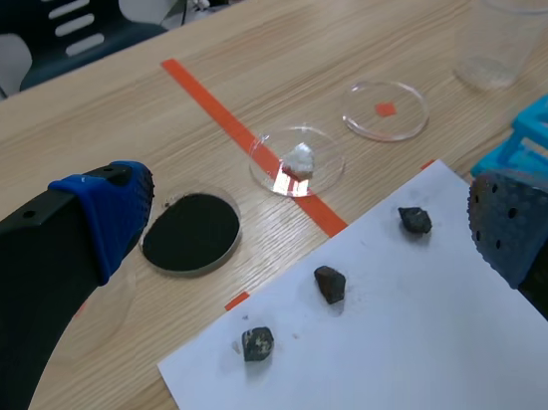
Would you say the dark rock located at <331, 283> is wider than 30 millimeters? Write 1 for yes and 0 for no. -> 0
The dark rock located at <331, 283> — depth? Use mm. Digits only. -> 281
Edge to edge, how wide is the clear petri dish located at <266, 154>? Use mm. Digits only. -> 90
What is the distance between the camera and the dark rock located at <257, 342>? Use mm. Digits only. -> 254
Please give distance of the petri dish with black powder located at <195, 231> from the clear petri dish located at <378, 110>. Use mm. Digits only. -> 232
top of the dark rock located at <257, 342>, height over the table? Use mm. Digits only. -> 24
